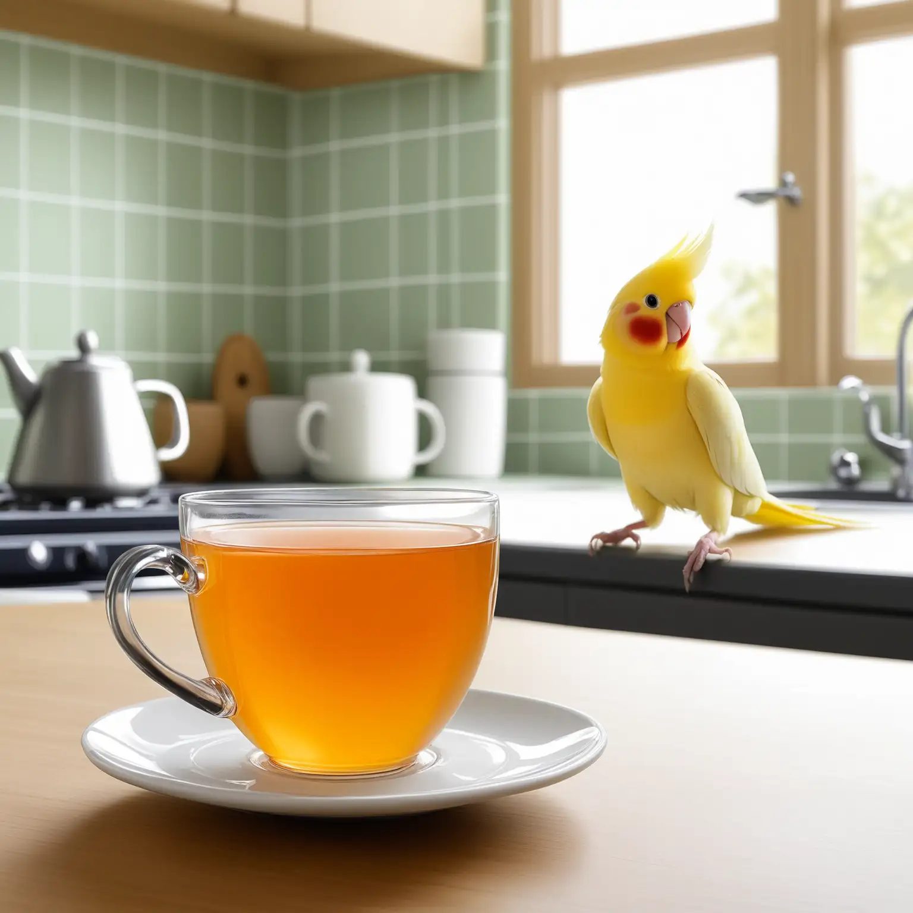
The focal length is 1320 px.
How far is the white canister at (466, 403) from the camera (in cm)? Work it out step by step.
Opposite edges: (466, 328), (466, 477)
Real size ≈ 30.8 cm
Apparent size = 477 - 328 = 149 px
Distance from the camera = focal length × real size / apparent size = 1320 × 30.8 / 149 = 272.9 cm
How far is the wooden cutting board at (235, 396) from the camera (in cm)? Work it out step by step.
Opposite edges: (240, 333), (240, 480)
Real size ≈ 32.8 cm
Apparent size = 480 - 333 = 147 px
Distance from the camera = focal length × real size / apparent size = 1320 × 32.8 / 147 = 294.5 cm
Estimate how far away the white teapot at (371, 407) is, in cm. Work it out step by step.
Opposite edges: (296, 421), (444, 421)
Real size ≈ 28.3 cm
Apparent size = 444 - 296 = 148 px
Distance from the camera = focal length × real size / apparent size = 1320 × 28.3 / 148 = 252.4 cm
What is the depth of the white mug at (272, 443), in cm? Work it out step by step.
Opposite edges: (276, 395), (276, 480)
Real size ≈ 17.4 cm
Apparent size = 480 - 395 = 85 px
Distance from the camera = focal length × real size / apparent size = 1320 × 17.4 / 85 = 270.2 cm
